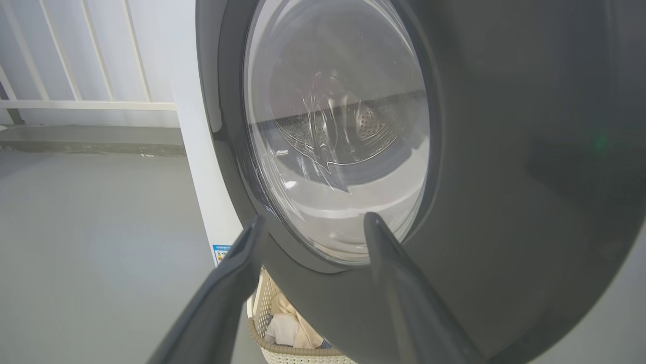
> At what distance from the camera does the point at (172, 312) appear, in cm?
Maybe 56.6 centimetres.
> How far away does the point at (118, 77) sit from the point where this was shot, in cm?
Approximately 110.3 centimetres.
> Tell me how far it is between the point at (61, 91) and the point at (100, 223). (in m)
Best guess: 0.775 metres.
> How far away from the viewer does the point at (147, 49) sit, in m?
Around 1.055 metres.
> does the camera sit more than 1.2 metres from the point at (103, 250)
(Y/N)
N
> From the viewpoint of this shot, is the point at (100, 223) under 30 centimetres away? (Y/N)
N
